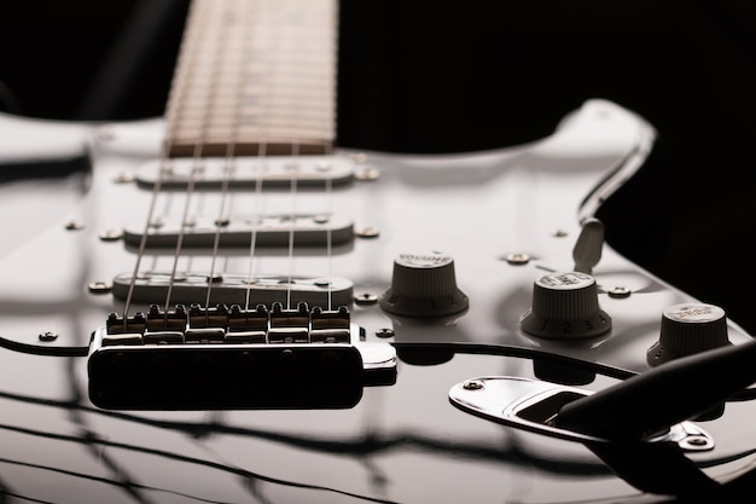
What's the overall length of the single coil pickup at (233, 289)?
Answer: 2.8 inches, roughly.
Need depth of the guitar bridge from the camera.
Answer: It's about 18.3 inches away.
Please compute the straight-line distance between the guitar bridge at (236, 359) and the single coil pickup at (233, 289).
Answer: Roughly 2.1 inches.
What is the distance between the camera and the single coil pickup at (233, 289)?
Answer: 20.3 inches.
